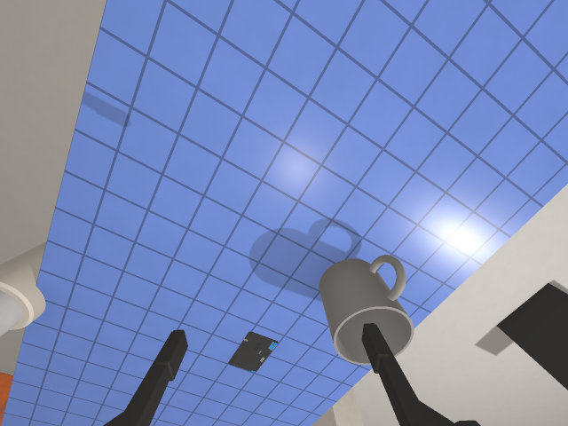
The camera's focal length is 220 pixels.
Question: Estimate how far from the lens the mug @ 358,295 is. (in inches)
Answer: 9.8 inches.

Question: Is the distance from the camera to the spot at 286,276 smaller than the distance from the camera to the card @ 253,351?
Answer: Yes.

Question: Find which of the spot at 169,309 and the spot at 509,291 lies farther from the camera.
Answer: The spot at 509,291.

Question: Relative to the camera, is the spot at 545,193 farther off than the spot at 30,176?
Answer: No.

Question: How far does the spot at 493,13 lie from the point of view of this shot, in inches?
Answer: 8.5 inches.

